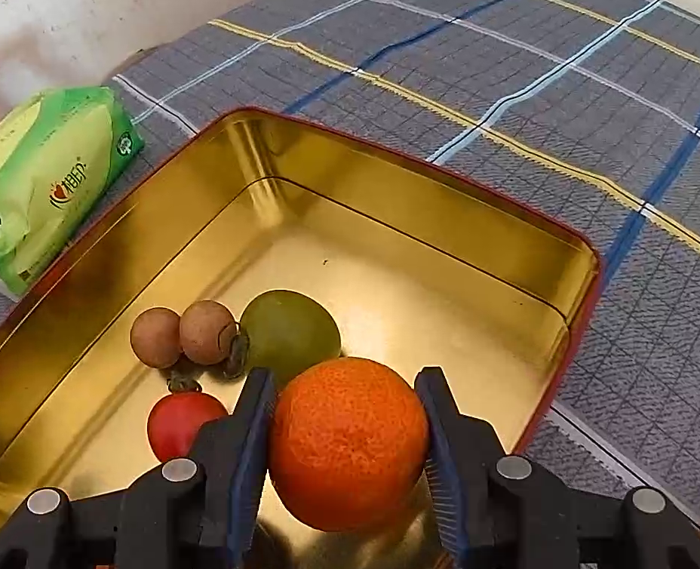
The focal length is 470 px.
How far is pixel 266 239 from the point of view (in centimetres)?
22.1

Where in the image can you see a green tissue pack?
(35,195)

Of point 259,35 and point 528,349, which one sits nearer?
point 528,349

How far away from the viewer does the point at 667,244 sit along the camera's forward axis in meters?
0.185

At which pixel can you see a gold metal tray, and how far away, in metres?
[424,202], 0.179 metres

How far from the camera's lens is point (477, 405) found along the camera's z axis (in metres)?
0.163

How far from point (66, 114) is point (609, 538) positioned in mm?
311

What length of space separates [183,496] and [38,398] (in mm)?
159

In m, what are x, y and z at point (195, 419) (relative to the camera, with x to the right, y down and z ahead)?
(-0.052, 0.046, 0.146)

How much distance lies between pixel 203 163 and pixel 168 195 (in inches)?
0.89

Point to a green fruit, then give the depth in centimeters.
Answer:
(290, 331), 15.4 centimeters

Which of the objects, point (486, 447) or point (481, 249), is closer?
point (486, 447)

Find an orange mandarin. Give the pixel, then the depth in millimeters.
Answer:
(348,444), 90 millimeters

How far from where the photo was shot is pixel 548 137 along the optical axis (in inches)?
9.22

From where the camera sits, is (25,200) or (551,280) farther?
(25,200)

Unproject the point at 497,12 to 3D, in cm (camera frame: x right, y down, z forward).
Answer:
(12.6, -22.8, 33.0)

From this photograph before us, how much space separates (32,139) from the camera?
0.702 ft

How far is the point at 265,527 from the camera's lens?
0.487ft

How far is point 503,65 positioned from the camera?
28.1cm

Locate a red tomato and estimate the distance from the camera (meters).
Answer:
(182, 423), 0.145 meters

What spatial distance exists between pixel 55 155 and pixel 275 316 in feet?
0.574

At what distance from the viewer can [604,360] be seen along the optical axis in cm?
16.3
